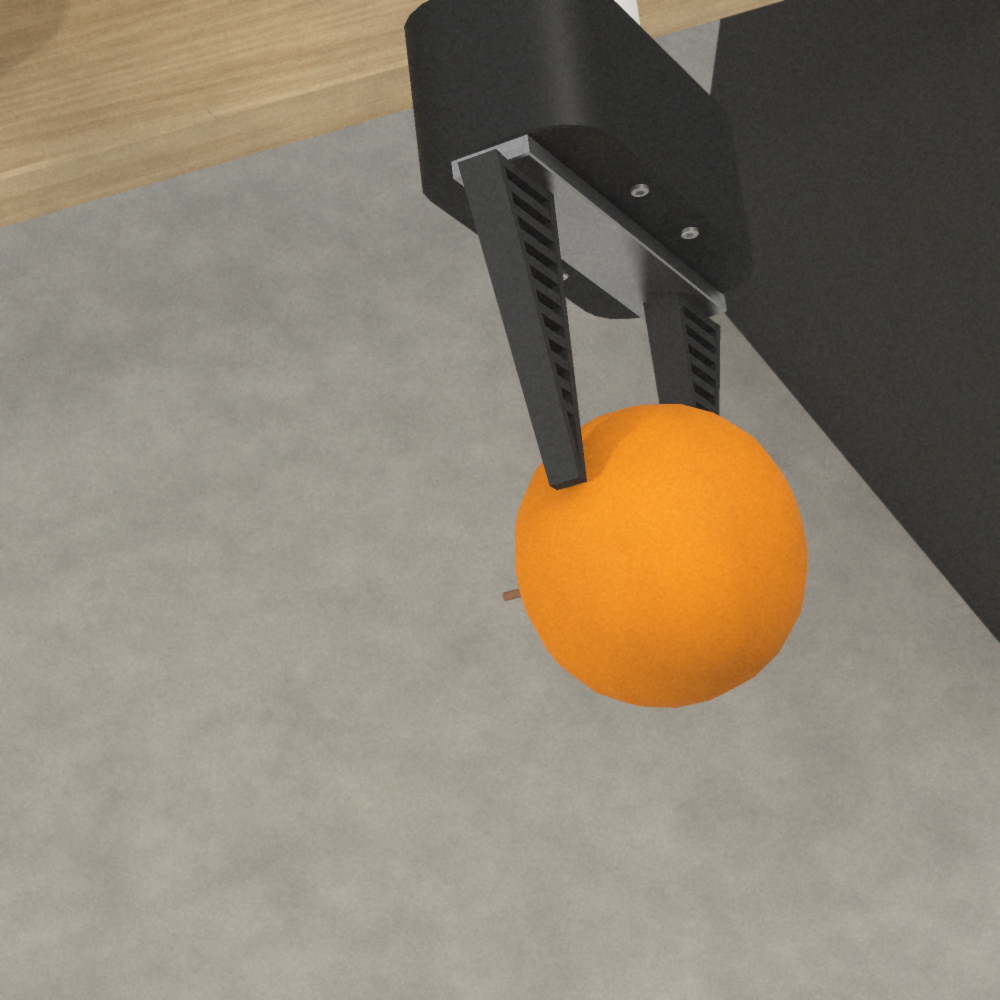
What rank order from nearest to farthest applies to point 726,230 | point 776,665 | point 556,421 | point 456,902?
1. point 556,421
2. point 726,230
3. point 456,902
4. point 776,665

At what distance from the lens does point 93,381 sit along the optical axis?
2.084m

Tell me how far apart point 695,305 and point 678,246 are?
0.101 ft

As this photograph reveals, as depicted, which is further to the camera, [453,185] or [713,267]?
[713,267]

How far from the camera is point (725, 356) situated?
7.022 ft

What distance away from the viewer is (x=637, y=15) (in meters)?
0.676

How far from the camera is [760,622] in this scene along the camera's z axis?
59.8 cm

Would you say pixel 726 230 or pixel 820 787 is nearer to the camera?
pixel 726 230

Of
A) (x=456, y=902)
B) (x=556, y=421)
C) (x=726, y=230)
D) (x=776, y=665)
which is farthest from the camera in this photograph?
(x=776, y=665)

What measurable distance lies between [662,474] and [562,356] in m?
0.041

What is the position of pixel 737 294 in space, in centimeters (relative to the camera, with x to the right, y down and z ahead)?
(21.7, -18.8, 214.4)

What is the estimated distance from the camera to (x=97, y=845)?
5.763 feet

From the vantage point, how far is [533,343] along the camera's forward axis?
1.948 feet

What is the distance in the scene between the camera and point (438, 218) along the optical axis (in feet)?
7.387

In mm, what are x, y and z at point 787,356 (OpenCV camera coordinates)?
(257, -128, 2096)

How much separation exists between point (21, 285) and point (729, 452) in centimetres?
165.0

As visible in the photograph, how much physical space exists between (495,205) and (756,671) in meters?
0.140

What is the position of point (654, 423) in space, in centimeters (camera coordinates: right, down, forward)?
(4.0, -2.0, 60.5)

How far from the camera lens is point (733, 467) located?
0.599m

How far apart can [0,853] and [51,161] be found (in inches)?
33.34

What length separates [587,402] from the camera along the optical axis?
209.3 centimetres

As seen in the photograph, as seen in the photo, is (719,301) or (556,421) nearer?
(556,421)

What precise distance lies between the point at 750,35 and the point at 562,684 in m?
0.569
